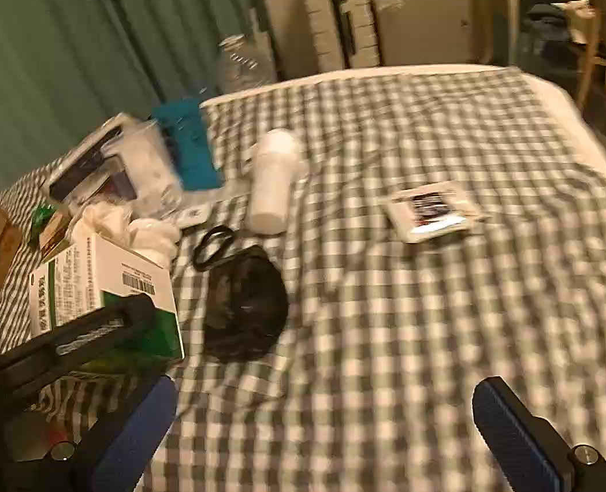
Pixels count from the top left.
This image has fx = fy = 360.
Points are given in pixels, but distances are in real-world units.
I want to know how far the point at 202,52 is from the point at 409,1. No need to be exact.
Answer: Best guess: 122 centimeters.
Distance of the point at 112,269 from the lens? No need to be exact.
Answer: 20 centimeters or so.
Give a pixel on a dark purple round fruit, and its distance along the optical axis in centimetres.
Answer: This photo doesn't show any dark purple round fruit.
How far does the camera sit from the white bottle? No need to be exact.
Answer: The camera is 29 centimeters from the white bottle.
